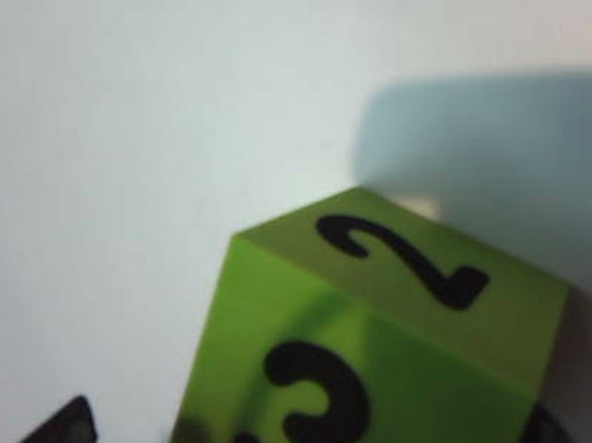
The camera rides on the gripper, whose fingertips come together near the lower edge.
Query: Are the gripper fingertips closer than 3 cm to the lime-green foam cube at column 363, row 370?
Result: yes
